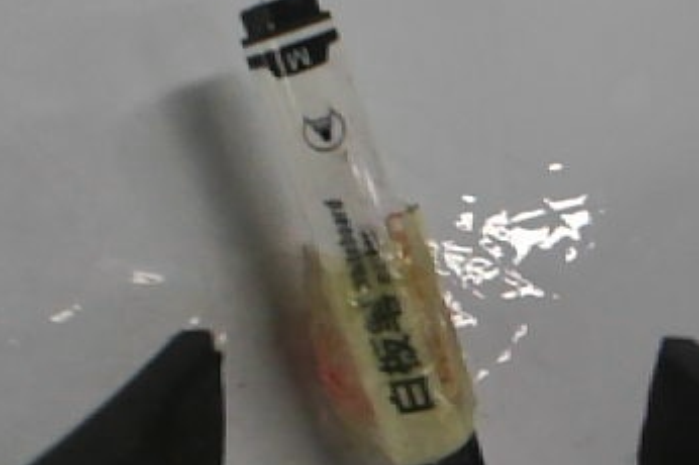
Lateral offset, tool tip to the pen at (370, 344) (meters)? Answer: left: 0.010 m
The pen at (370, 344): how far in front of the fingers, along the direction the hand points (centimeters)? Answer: about 3.7 cm
